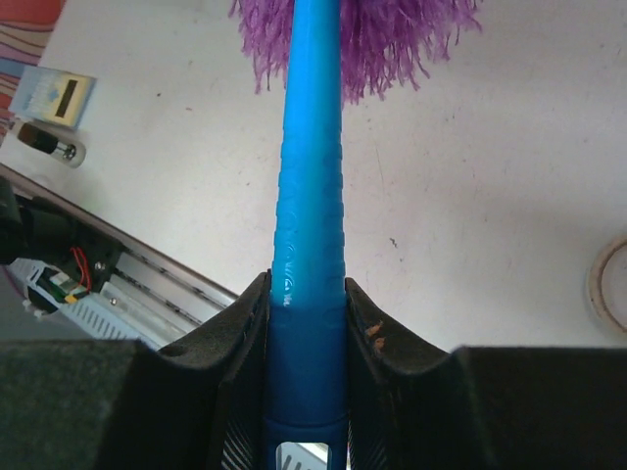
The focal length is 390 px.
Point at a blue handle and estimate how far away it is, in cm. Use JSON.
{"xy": [306, 386], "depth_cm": 9.9}
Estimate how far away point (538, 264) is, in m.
0.314
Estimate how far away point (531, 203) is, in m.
0.324
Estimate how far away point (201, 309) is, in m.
0.428
